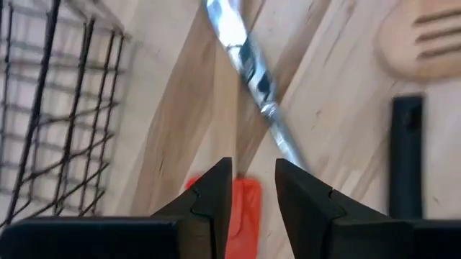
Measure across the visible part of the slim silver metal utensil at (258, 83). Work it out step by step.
Actual size ≈ 1.9 cm
Edges: (249, 89), (271, 77)
Apparent size = sqrt((271 - 249)^2 + (89 - 77)^2) = 25 px
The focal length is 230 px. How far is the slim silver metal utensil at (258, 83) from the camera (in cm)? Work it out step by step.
Distance from the camera = focal length * actual size / apparent size = 230 * 1.9 / 25 = 17.5 cm
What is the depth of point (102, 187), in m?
0.205
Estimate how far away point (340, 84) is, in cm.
18.6
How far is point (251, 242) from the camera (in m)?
0.202
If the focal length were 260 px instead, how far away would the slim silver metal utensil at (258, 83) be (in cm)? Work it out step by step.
Distance from the camera = focal length * actual size / apparent size = 260 * 1.9 / 25 = 19.8 cm
